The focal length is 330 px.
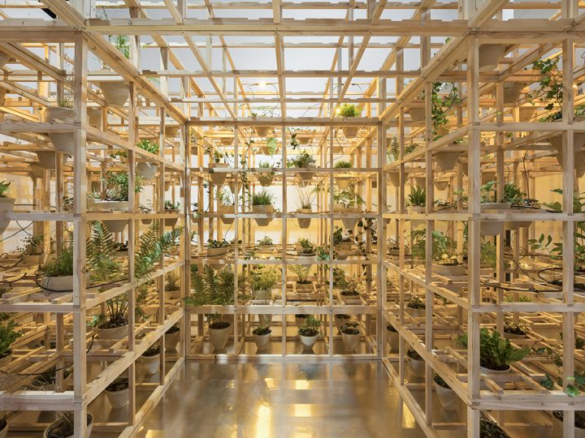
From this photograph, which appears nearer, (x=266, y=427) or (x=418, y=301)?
(x=266, y=427)

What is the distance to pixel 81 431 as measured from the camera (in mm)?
1977

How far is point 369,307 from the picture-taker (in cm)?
425

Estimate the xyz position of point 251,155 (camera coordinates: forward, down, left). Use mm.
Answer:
(6806, -1332, 866)

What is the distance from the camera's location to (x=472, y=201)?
209 centimetres

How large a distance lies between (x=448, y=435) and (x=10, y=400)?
3.32 meters

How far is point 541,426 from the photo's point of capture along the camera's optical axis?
2.99m

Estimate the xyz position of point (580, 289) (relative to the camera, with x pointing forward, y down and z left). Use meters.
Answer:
(2.33, 0.49, -1.97)

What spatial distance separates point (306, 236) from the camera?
979cm

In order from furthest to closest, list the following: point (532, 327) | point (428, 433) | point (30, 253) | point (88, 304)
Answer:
point (30, 253) > point (532, 327) > point (428, 433) > point (88, 304)

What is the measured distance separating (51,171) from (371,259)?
4949 millimetres

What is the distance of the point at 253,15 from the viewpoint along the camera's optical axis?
202 inches

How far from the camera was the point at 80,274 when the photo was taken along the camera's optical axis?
198 centimetres

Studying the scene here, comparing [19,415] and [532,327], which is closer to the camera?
[19,415]

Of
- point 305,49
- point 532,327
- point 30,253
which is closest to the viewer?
point 532,327

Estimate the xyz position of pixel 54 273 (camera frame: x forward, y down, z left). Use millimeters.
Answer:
(2255, 390, 1689)

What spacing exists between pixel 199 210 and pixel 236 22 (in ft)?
9.24

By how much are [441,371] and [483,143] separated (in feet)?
7.44

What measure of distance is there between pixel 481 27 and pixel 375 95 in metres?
3.39

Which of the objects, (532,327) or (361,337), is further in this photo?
(361,337)

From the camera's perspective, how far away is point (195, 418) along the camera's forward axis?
3.06 metres

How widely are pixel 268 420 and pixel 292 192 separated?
6816 mm

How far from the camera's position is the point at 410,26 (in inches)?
81.7
